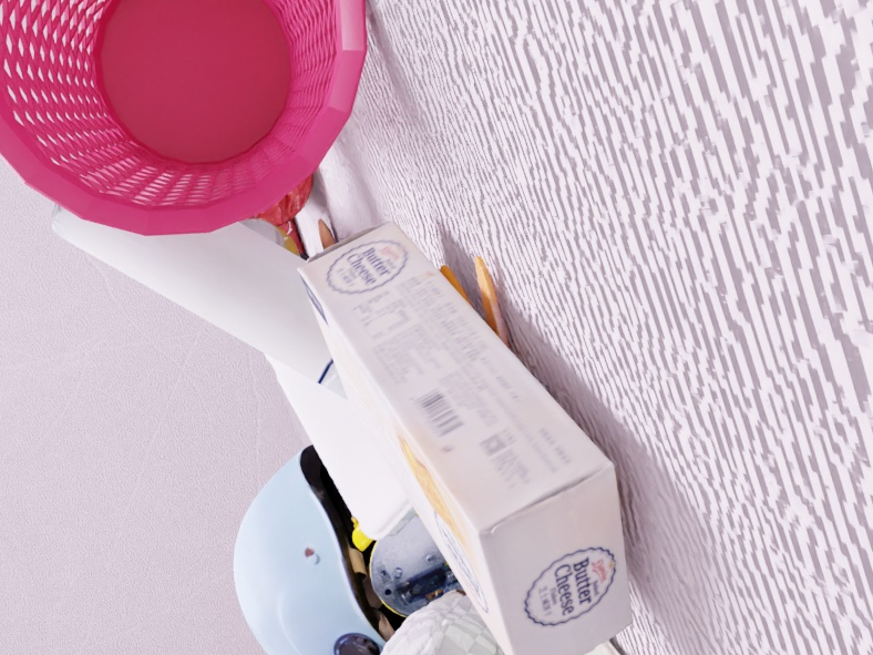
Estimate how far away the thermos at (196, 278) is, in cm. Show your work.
Edge pixels: (52, 218), (343, 388)
True span parallel to the image plane ≈ 21.4 cm
Span in pixels = sqrt((343 - 52)^2 + (388 - 218)^2) = 337 px
Focal length ≈ 1020 px
Distance = focal length * true span / span in pixels = 1020 * 21.4 / 337 = 64.8 cm
